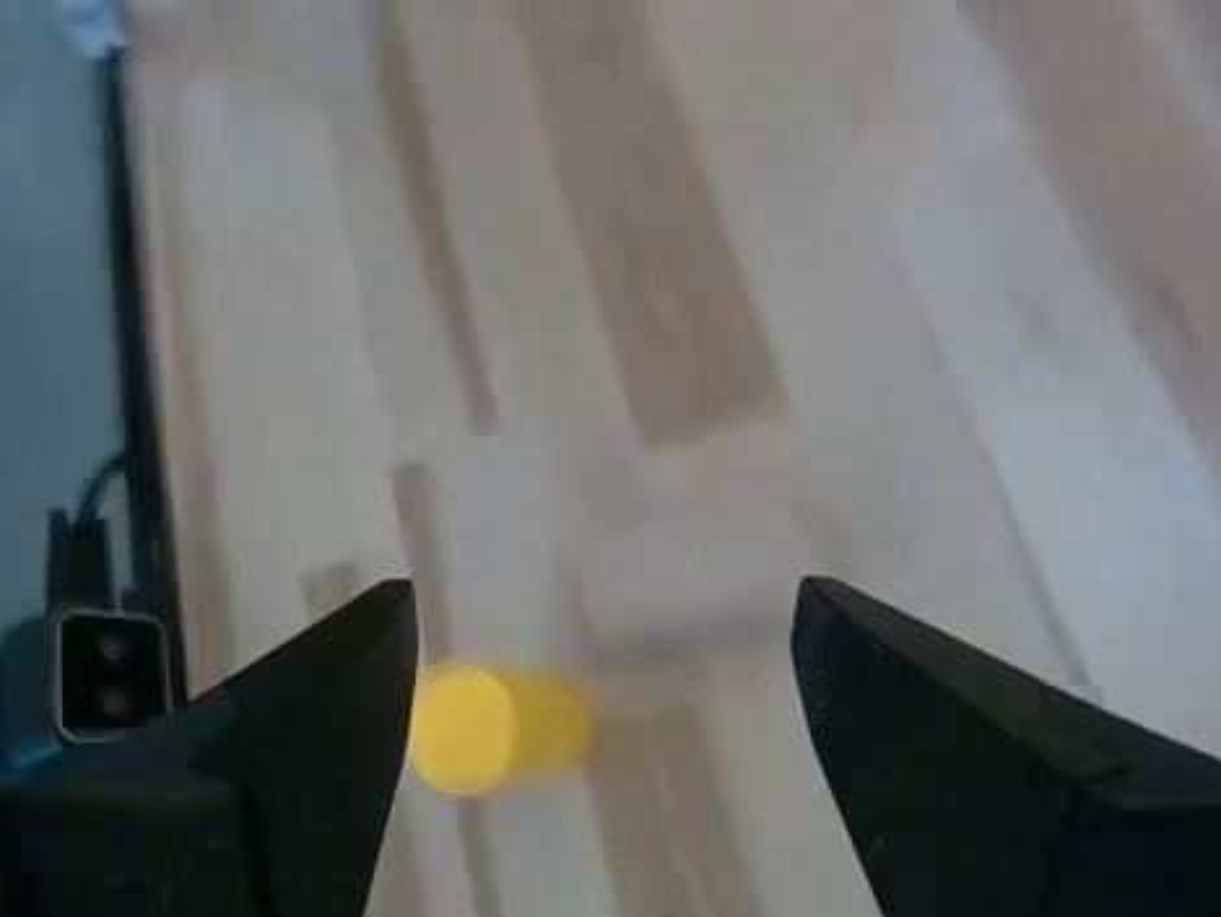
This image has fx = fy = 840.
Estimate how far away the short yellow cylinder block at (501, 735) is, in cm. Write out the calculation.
Actual span ≈ 2.7 cm
Edge pixels: (499, 785), (506, 666)
Span in pixels = √((506 − 499)² + (785 − 666)²) = 119 px
Distance = focal length × actual span / span in pixels = 840 × 2.7 / 119 = 19.1 cm
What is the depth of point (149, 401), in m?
0.34
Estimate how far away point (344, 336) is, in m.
0.31
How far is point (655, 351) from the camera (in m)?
0.27
